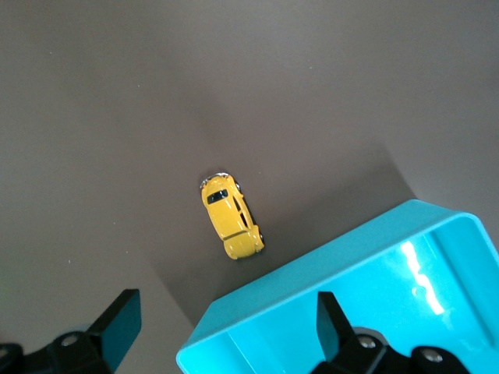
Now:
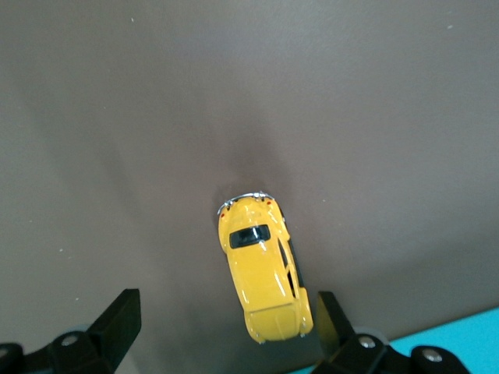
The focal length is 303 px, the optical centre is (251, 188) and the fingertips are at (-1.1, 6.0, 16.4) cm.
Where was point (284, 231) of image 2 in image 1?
[237, 192]
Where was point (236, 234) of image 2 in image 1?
[210, 196]
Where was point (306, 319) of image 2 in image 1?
[258, 242]
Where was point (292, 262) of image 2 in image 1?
[245, 209]
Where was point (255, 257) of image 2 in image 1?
[222, 207]
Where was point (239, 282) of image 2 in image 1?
[216, 223]
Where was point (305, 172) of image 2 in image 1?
[246, 157]
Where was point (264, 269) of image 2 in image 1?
[227, 214]
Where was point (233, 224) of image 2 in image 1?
[208, 191]
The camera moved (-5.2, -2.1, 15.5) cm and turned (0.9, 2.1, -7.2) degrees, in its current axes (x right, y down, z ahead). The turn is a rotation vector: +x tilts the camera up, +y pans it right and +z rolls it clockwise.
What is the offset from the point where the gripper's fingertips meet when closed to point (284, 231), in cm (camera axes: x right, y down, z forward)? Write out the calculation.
Match in image 1: (237, 192)
Lens distortion: small
Corrected for the turn = (237, 192) rotated by (-0.9, -2.1, 7.2) degrees = (225, 194)
Parallax in x = 225 - 284 = -59 px
Pixels from centre = 225 - 251 = -26 px
Depth = (focal length · move right - pixels from centre · move ahead) / parallax = (303 · (-5.2) - (-26) · 15.5) / (-59) = (-1575.6 - (-403)) / (-59) = -1172.6 / (-59) = 19.9 cm
Right of the camera = (x - centre x) · depth / focal length = (284 - 251) · 19.9 / 303 = 2.2 cm
Down from the camera = (y - centre y) · depth / focal length = (231 - 188) · 19.9 / 303 = 2.8 cm
Offset = (right, down, depth) - fingertips = (2.2, 2.8, 19.9) - (-1.1, 6.0, 16.4) = (3.3, -3.2, 3.5) cm
Between the fingers? no
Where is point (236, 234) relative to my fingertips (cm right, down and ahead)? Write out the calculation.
Match in image 1: (210, 196)
Lens distortion: small
Corrected for the turn = (210, 196) rotated by (-0.9, -2.1, 7.2) degrees = (198, 195)
Parallax in y = 195 - 234 = -39 px
Pixels from centre = 195 - 188 = 7 px
Depth = (focal length · move down - pixels from centre · move ahead) / parallax = (303 · (-2.1) - 7 · 15.5) / (-39) = (-636.3 - 108.5) / (-39) = -744.8 / (-39) = 19.1 cm
Right of the camera = (x - centre x) · depth / focal length = (236 - 251) · 19.1 / 303 = -0.9 cm
Down from the camera = (y - centre y) · depth / focal length = (234 - 188) · 19.1 / 303 = 2.9 cm
Offset = (right, down, depth) - fingertips = (-0.9, 2.9, 19.1) - (-1.1, 6.0, 16.4) = (0.2, -3.1, 2.7) cm
Between the fingers? no
